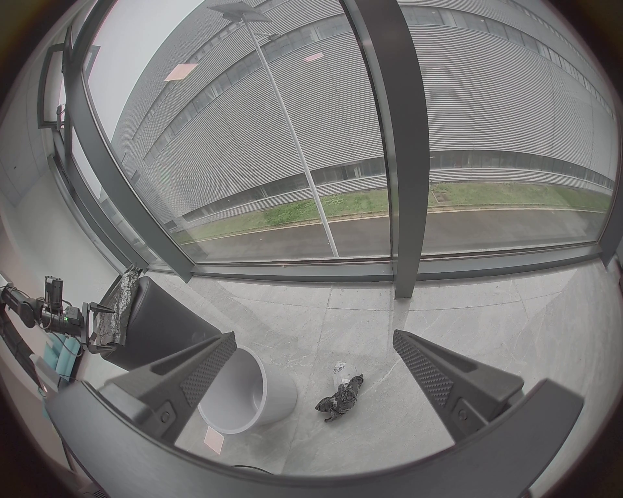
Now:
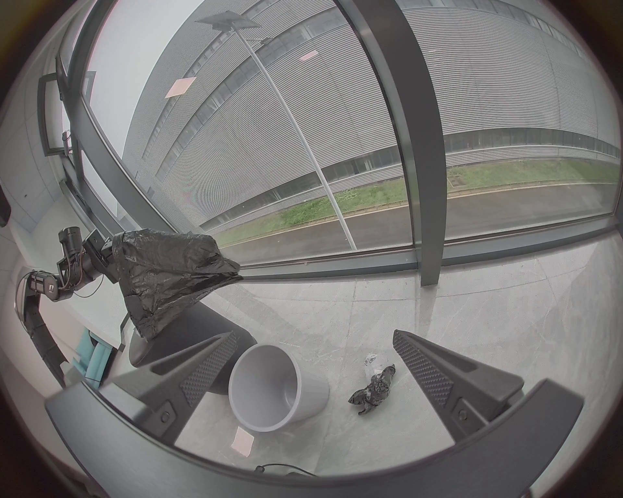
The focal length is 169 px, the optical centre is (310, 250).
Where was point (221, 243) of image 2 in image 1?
[202, 235]
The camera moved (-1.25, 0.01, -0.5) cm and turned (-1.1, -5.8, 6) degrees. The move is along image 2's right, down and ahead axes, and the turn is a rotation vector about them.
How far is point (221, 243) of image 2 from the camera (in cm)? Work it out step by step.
Same point in image 1: (202, 235)
Lens distortion: too large to triangulate
Estimated depth ≈ 97.4 cm
